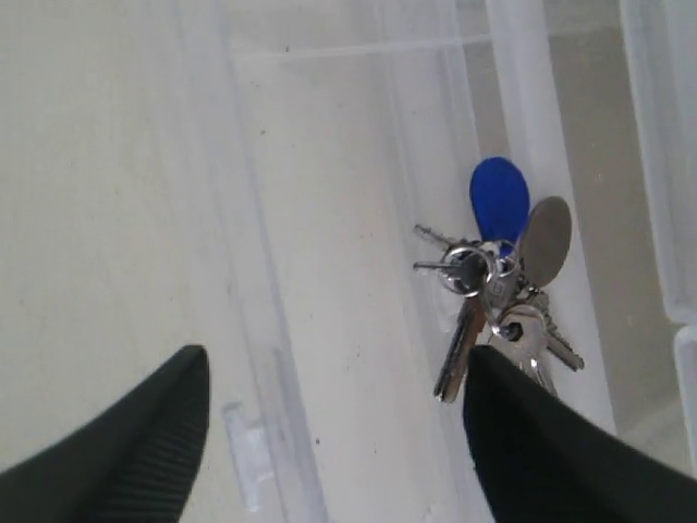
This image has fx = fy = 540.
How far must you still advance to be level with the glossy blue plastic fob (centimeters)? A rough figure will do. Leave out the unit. 11
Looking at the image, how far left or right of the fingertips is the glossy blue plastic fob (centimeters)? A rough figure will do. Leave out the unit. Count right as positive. +6
